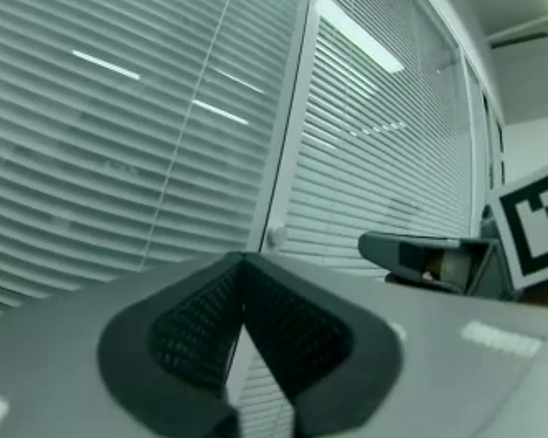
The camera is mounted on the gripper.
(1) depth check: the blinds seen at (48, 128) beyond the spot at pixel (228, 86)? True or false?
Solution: False
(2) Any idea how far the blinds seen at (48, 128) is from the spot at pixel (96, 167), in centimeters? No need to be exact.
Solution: Around 8 cm, point to point.
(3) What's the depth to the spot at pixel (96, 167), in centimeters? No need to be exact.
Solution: Depth: 26 cm.
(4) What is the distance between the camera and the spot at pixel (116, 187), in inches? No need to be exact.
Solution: About 11 in.
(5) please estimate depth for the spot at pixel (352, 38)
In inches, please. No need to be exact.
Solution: Roughly 20 in from the viewpoint.
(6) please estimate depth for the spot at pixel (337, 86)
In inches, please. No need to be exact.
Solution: Maybe 19 in.
